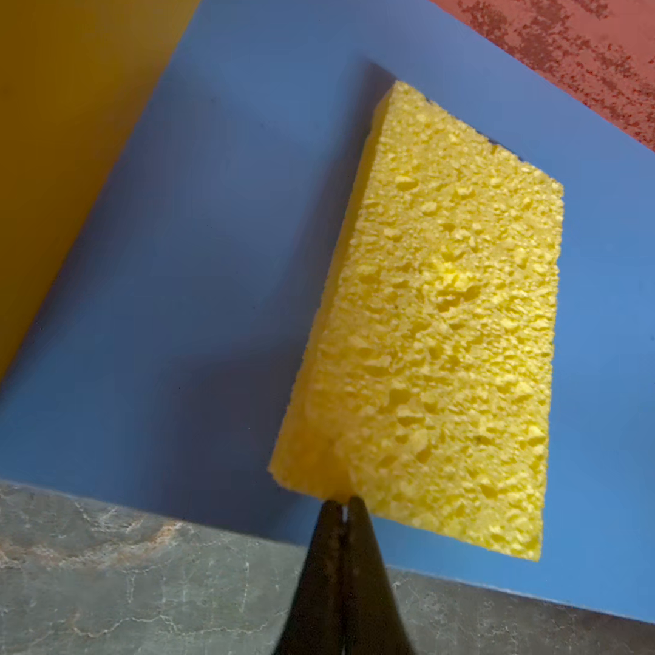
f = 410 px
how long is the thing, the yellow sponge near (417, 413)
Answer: 119 millimetres
